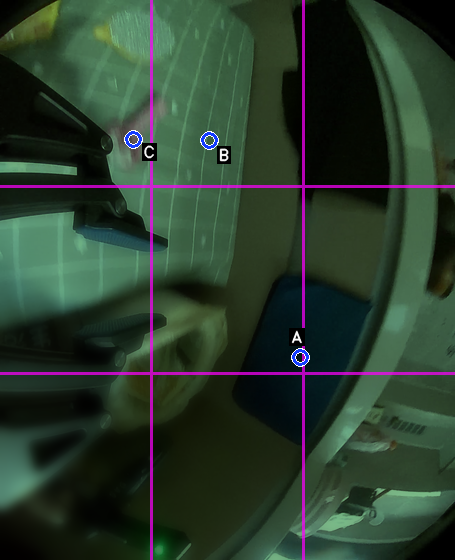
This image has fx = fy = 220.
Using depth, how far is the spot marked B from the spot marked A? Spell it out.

Forty-one centimetres

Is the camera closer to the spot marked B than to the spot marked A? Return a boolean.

True

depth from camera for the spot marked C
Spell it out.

Eighteen centimetres

